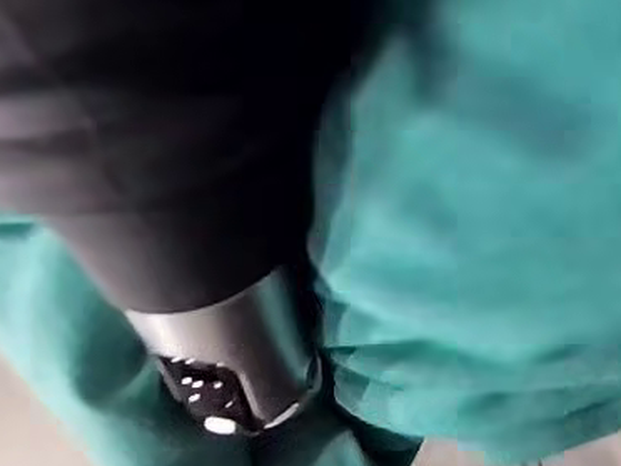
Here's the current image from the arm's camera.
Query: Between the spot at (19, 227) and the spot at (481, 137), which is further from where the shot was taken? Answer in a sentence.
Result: Of the spot at (481, 137) and the spot at (19, 227), the one sitting further away is the spot at (19, 227).
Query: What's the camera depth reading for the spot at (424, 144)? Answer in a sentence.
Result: The estimated depth of the spot at (424, 144) from the camera is 1.9 inches.
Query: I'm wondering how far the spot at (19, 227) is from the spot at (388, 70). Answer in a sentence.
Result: In the real scene, the spot at (388, 70) and the spot at (19, 227) are separated by 2.0 inches, point to point.
